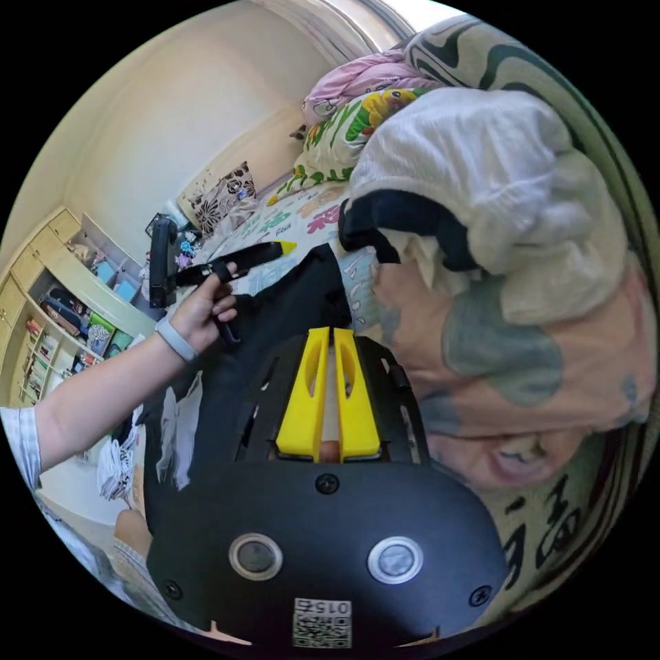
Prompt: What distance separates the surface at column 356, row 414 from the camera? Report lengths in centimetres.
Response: 6.9 cm

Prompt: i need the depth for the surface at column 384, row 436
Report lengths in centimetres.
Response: 6.1 cm

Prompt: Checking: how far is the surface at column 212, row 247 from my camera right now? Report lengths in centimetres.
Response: 112.5 cm

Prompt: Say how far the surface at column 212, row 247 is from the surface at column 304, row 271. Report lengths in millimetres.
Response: 1234 mm

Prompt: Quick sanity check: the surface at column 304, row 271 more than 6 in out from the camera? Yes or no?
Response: Yes

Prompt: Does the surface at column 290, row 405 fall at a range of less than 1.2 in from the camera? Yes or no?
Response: No

